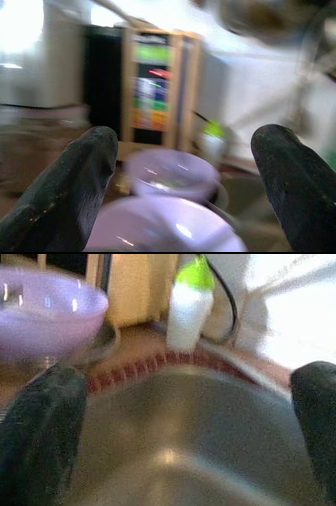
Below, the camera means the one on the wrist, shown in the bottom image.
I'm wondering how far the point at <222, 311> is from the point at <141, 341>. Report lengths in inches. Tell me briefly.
A string stretched from the point at <141, 341> to the point at <222, 311> would measure 5.0 inches.
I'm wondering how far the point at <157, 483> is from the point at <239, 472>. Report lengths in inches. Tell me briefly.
A string stretched from the point at <239, 472> to the point at <157, 483> would measure 3.9 inches.
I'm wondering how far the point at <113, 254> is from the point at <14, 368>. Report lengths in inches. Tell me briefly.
A string stretched from the point at <14, 368> to the point at <113, 254> would measure 6.8 inches.
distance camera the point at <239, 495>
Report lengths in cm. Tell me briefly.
Seen from the camera, the point at <239, 495> lies at a depth of 42.6 centimetres.
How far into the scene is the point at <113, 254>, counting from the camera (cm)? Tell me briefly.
From where the picture was taken, the point at <113, 254> is about 36.5 centimetres away.
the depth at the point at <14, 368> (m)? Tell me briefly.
The camera sees the point at <14, 368> at a depth of 0.267 metres.
